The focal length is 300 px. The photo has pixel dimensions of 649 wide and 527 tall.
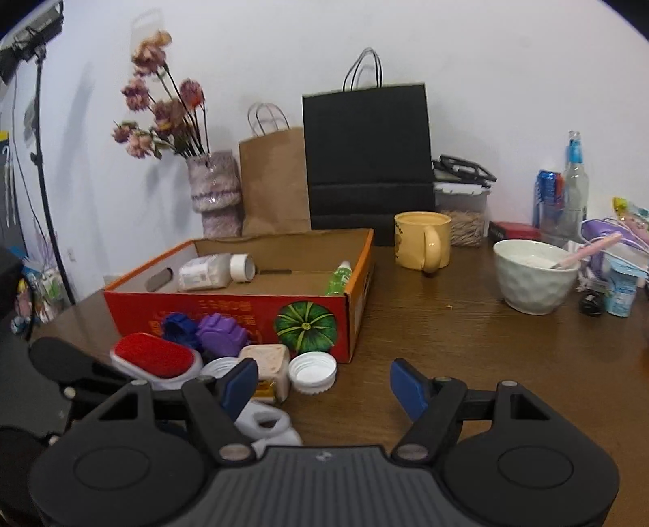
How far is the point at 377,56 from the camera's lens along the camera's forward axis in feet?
1.69

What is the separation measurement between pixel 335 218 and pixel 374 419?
18.39 inches

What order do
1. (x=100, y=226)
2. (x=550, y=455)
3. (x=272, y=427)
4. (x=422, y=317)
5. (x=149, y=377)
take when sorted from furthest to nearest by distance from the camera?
(x=100, y=226) > (x=422, y=317) > (x=149, y=377) > (x=272, y=427) > (x=550, y=455)

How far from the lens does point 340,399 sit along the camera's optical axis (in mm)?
233

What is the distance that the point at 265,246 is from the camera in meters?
0.49

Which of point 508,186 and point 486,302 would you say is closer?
point 486,302

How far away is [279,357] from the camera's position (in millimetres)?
240

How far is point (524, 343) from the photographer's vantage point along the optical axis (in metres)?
0.26

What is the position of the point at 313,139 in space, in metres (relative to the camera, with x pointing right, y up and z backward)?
(-0.025, 0.309, -0.555)

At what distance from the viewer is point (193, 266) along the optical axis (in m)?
0.45

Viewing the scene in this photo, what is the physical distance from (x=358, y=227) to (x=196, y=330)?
1.343ft

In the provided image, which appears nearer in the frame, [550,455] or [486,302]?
[550,455]

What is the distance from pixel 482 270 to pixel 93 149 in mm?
1447

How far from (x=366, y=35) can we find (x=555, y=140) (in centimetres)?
48.5

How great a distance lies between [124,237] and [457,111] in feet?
4.06

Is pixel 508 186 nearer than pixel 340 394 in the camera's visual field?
No

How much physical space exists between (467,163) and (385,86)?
0.23m

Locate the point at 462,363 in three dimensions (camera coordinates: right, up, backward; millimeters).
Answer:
(126, -66, -254)

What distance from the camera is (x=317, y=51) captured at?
545mm

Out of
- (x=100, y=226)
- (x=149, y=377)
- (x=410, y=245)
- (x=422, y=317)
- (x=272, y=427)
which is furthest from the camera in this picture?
(x=100, y=226)

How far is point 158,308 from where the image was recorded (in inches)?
11.68

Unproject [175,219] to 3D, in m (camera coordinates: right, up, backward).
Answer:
(-0.500, 0.244, -0.899)

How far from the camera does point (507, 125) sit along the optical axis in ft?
1.61
